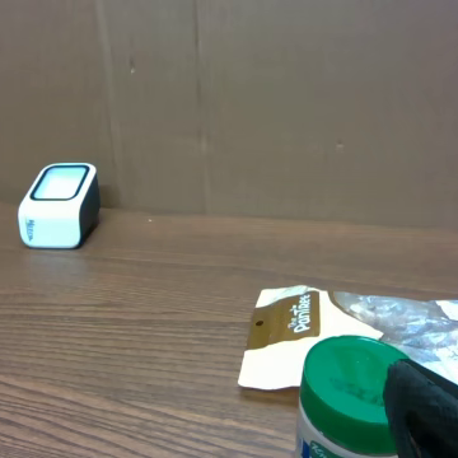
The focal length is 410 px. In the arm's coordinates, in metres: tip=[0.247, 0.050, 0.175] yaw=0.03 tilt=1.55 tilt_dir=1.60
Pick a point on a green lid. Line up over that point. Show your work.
Green lid: at (349, 360)
Spot straight below the gripper: below the picture
Error right in the picture ≈ 0.086 m
Error up in the picture ≈ 0.110 m
Picture right, in the arm's axes = (cos(yaw), sin(yaw)) = (cos(0.03), sin(0.03)) = (1.000, 0.030)
Picture up, in the arm's axes = (-sin(yaw), cos(yaw)) = (-0.030, 1.000)
Move = error right · picture right + error up · picture up = 0.086 · (1.000, 0.030) + 0.110 · (-0.030, 1.000) = (0.083, 0.113) m
Goal = tip + move = (0.247, 0.050) + (0.083, 0.113) = (0.330, 0.163) m
Length of the move = √(0.083² + 0.113²) = 0.140 m
Lined up to begin with (within 0.02 m)? 0.140 ≥ 0.02, so no
